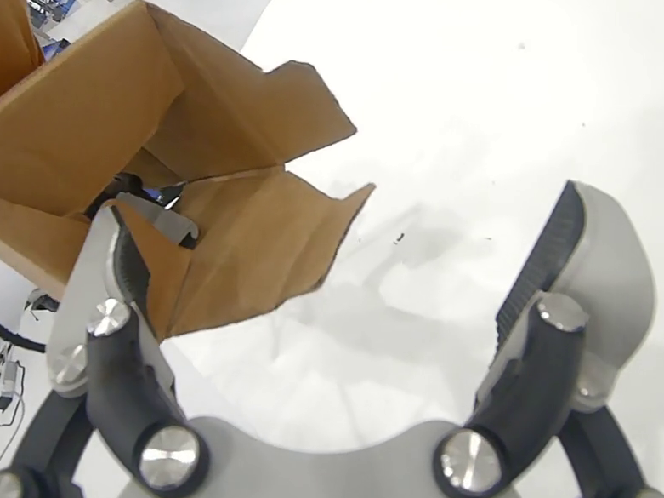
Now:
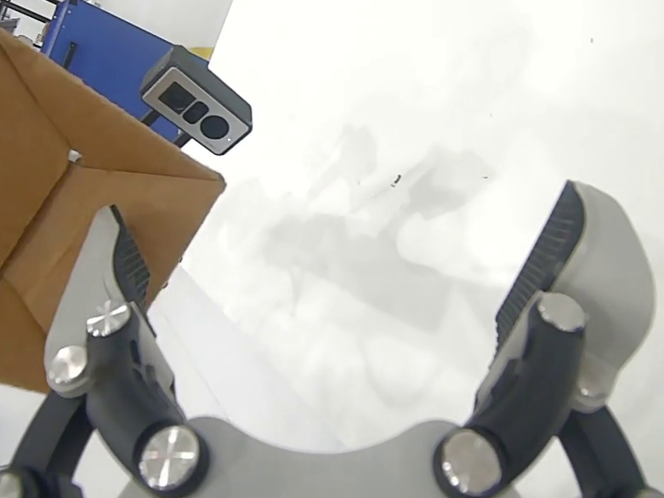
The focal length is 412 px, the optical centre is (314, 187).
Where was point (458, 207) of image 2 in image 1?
[443, 258]
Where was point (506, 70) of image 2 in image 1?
[486, 141]
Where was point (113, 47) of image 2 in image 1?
hidden
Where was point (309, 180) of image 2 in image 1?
hidden
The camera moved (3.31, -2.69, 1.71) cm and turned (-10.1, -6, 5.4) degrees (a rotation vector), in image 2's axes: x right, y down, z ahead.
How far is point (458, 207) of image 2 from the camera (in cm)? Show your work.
Match in image 1: (443, 258)
Lens distortion: small
Corrected for the turn = (443, 258) rotated by (10.1, 6, -5.4) degrees = (493, 171)
Disparity in y = 171 - 207 = -36 px
Pixels from centre = 171 - 187 = -16 px
Depth = (focal length * move down - pixels from centre * move ahead) / disparity = (412 * (-2.69) - (-16) * 1.71) / (-36) = (-1108.28 - (-27.36)) / (-36) = -1080.92 / (-36) = 30.0 cm
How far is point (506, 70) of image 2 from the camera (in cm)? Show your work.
Match in image 1: (486, 141)
Lens distortion: small
Corrected for the turn = (486, 141) rotated by (10.1, 6, -5.4) degrees = (538, 41)
Disparity in x = 538 - 506 = 32 px
Pixels from centre = 538 - 314 = 224 px
Depth = (focal length * move right - pixels from centre * move ahead) / disparity = (412 * 3.31 - 224 * 1.71) / 32 = (1363.72 - 383.04) / 32 = 980.68 / 32 = 30.6 cm
